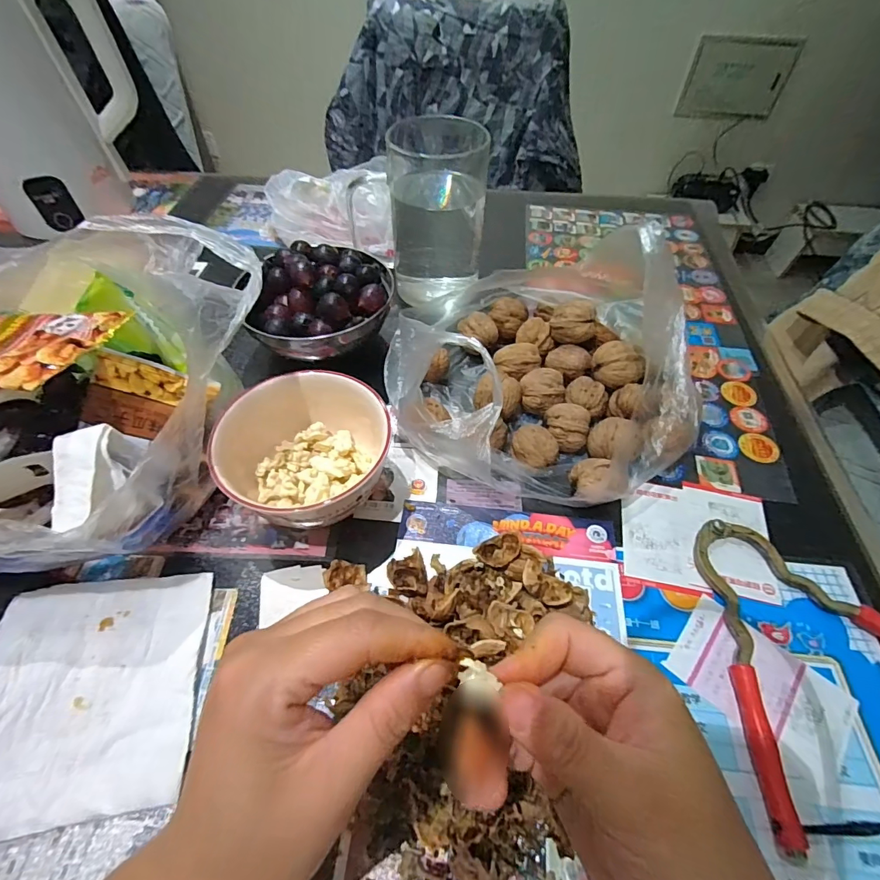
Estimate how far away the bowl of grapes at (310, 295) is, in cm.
41.3
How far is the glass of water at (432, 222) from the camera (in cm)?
43.4
